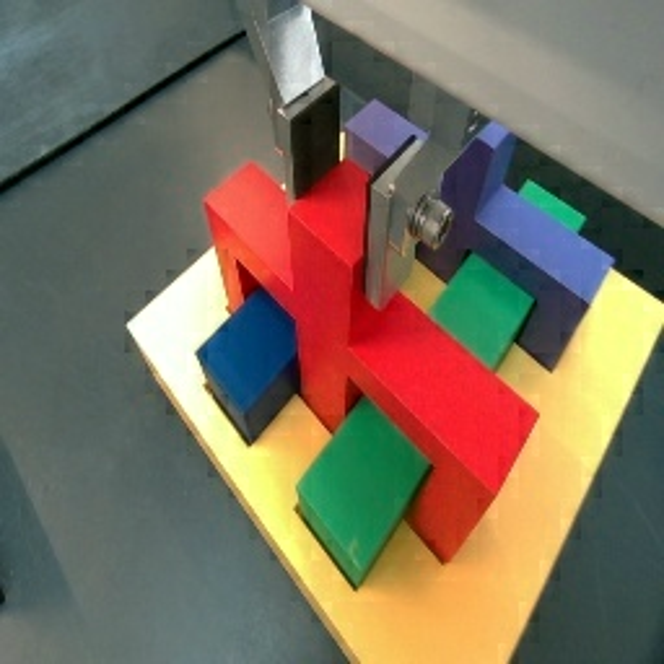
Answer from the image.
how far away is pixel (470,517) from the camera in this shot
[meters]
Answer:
That's 0.147 meters.
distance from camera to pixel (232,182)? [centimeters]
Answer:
About 20.1 centimeters.
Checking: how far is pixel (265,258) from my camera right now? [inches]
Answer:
The camera is 7.1 inches from pixel (265,258).
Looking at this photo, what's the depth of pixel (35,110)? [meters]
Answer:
I'd say 0.378 meters.
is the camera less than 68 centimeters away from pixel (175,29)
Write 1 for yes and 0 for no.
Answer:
1
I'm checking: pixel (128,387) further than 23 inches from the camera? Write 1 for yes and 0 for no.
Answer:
0
